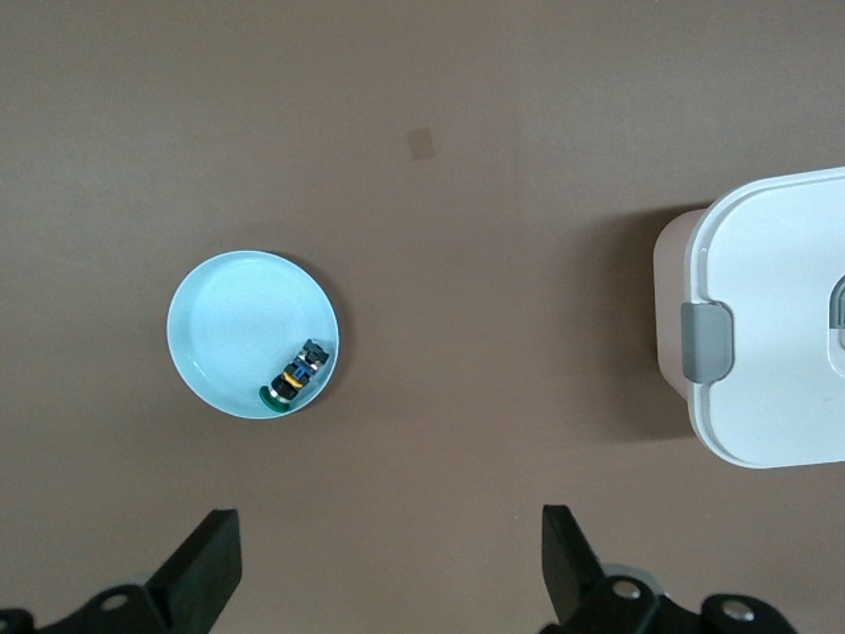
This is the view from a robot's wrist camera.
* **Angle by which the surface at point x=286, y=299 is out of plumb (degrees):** 88°
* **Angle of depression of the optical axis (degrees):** 80°
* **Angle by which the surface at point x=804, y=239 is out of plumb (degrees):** 89°
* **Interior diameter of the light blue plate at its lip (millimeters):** 176 millimeters
